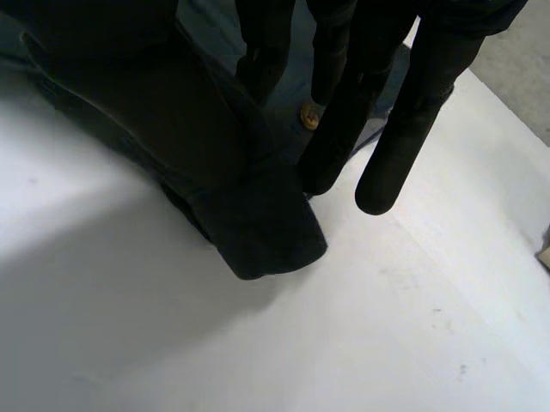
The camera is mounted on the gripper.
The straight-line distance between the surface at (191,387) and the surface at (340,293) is 9.1 cm.
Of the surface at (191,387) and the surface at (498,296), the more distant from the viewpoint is the surface at (498,296).
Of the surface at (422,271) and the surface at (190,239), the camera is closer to the surface at (190,239).
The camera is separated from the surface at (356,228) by 21.6 cm.
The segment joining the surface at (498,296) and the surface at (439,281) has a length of 6.5 cm.
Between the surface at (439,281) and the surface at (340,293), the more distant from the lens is the surface at (439,281).
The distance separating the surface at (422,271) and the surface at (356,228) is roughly 5.6 cm.
